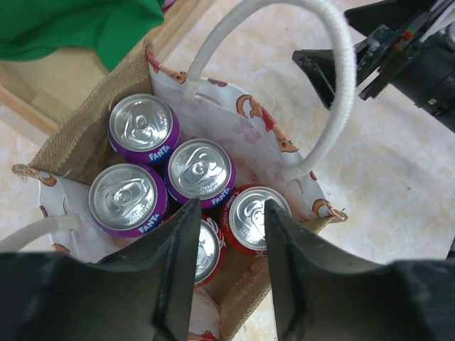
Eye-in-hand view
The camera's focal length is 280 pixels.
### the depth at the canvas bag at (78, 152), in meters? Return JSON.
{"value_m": 0.225}

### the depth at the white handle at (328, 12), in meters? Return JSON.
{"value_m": 0.128}

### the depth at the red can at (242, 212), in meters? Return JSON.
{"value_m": 0.236}

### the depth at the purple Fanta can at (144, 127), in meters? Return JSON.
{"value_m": 0.239}

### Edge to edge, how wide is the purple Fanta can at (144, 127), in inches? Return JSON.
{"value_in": 2.3}

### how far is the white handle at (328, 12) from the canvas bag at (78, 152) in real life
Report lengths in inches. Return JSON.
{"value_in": 8.0}

